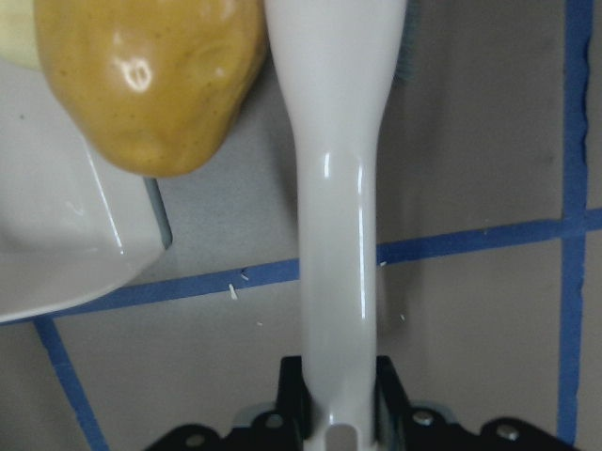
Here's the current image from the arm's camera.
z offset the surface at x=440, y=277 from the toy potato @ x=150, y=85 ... 65 mm.
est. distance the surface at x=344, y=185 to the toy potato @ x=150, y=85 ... 62 mm.
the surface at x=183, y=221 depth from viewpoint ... 182 mm.
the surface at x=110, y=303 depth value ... 197 mm.
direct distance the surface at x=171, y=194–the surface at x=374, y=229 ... 90 mm.
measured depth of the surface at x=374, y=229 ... 131 mm.
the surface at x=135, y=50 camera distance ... 120 mm.
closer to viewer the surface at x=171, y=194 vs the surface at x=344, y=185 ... The surface at x=344, y=185.
